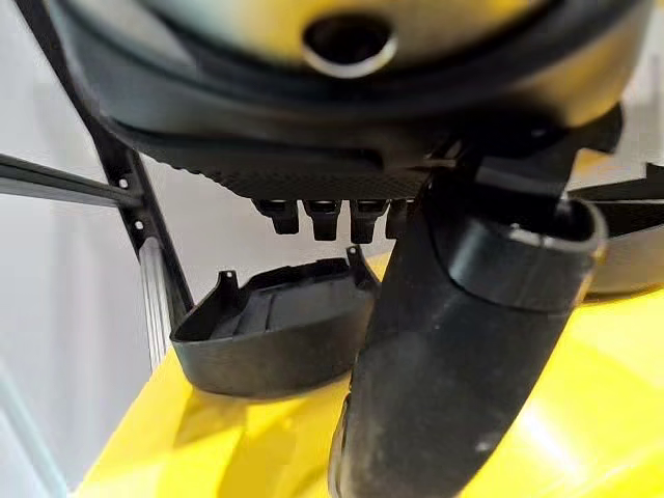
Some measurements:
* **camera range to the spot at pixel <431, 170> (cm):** 6.2
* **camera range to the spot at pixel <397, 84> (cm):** 4.6
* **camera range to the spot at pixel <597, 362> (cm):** 13.8
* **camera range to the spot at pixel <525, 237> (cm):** 4.7
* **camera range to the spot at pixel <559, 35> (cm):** 3.9
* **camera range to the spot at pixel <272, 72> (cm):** 4.5
